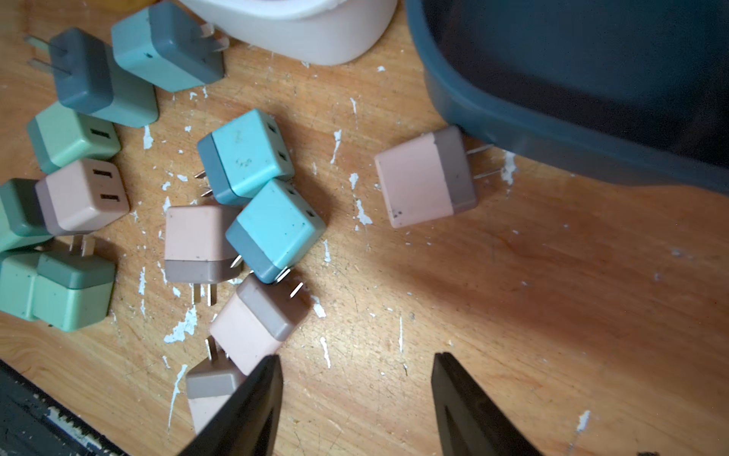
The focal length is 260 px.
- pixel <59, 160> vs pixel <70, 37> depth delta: 2.9 centimeters
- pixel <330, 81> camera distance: 16.8 centimeters
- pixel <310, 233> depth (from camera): 14.5 centimeters
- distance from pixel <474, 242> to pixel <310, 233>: 9.6 centimeters
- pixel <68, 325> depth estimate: 18.4 centimeters
